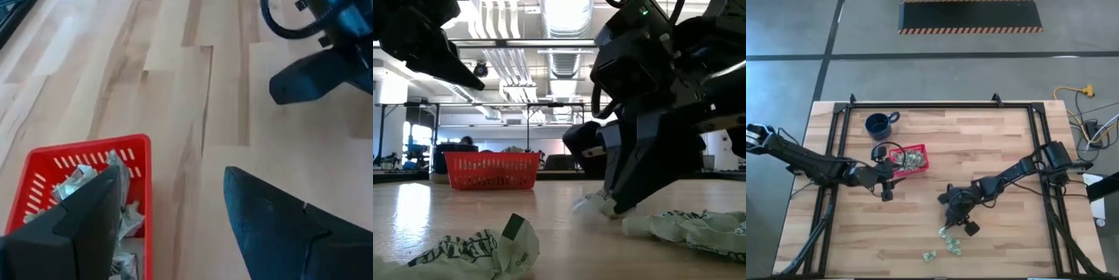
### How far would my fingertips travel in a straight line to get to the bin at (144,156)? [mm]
120 mm

